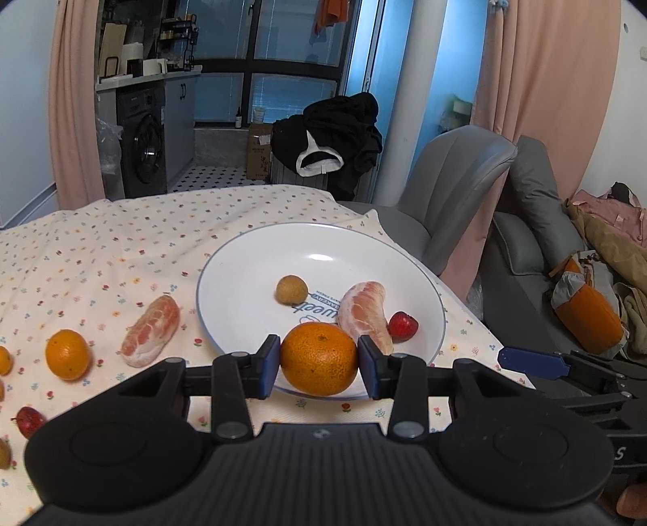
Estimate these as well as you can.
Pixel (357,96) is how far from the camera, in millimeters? 1119 mm
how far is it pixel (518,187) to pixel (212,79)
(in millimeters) 2502 mm
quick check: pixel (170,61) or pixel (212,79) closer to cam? Pixel (170,61)
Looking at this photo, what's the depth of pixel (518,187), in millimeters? 1088 mm
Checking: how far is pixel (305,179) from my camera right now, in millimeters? 1187 mm
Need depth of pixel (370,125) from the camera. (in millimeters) 1078 mm
